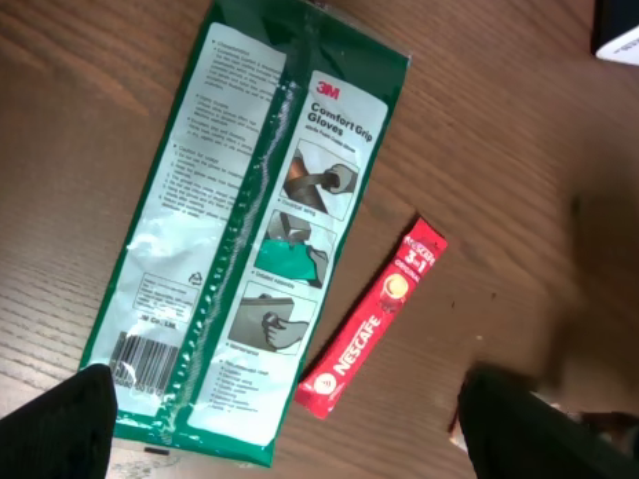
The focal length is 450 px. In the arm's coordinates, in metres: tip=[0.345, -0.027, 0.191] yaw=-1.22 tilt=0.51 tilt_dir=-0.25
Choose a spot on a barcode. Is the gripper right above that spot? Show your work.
Barcode: at (141, 361)
Spot straight below the gripper: (190, 273)
Gap right in the picture ≈ -0.030 m
Gap up in the picture ≈ -0.052 m
Picture right, in the arm's axes = (cos(yaw), sin(yaw)) = (cos(-1.22), sin(-1.22)) = (0.344, -0.939)
Picture up, in the arm's axes = (-sin(yaw), cos(yaw)) = (0.939, 0.344)
Move = gap right × picture right + gap up × picture up = -0.030 × (0.344, -0.939) + (-0.052) × (0.939, 0.344) = (-0.059, 0.010) m
Goal = tip + move = (0.345, -0.027) + (-0.059, 0.010) = (0.286, -0.017) m
Length of the move = √((-0.059)² + 0.010²) = 0.060 m
Lined up (within 0.02 m)? 0.060 ≥ 0.02, so no
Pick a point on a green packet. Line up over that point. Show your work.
Green packet: at (291, 86)
Spot straight below the gripper: (190, 273)
Gap right in the picture ≈ 0.061 m
Gap up in the picture ≈ 0.118 m
Picture right, in the arm's axes = (cos(yaw), sin(yaw)) = (cos(-1.22), sin(-1.22)) = (0.344, -0.939)
Picture up, in the arm's axes = (-sin(yaw), cos(yaw)) = (0.939, 0.344)
Move = gap right × picture right + gap up × picture up = 0.061 × (0.344, -0.939) + 0.118 × (0.939, 0.344) = (0.132, -0.017) m
Goal = tip + move = (0.345, -0.027) + (0.132, -0.017) = (0.477, -0.044) m
Length of the move = √(0.132² + (-0.017)²) = 0.133 m
Lined up already (within 0.02 m)? 0.133 ≥ 0.02, so no
